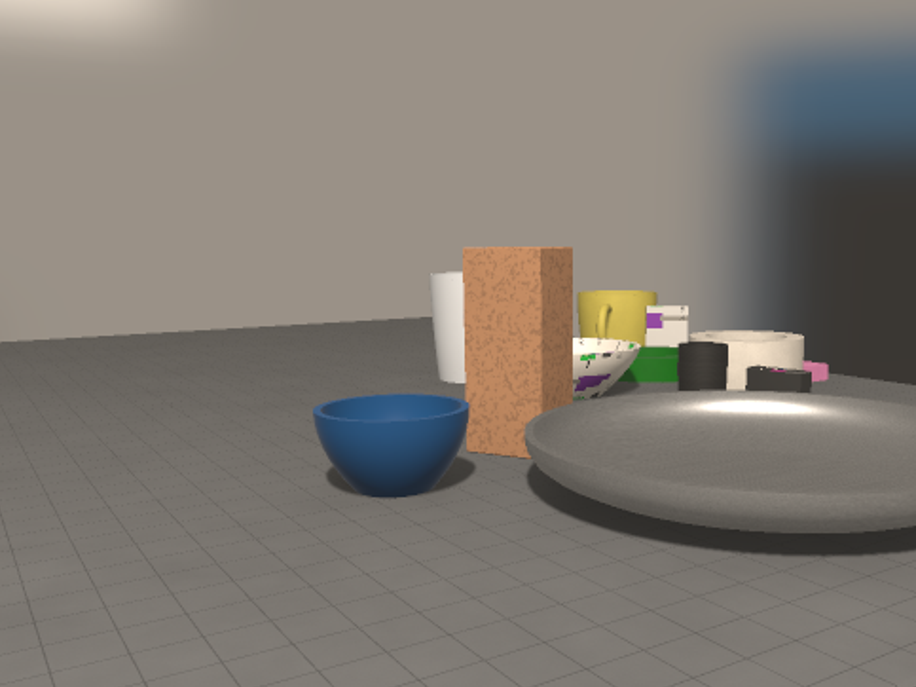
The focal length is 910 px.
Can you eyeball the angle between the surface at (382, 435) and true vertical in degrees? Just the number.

8

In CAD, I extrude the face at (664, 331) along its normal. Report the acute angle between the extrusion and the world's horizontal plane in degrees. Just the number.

0

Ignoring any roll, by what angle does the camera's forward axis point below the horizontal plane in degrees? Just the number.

6

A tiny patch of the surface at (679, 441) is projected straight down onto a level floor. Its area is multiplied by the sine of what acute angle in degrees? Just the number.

73

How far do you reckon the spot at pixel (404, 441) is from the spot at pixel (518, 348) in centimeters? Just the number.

12.9

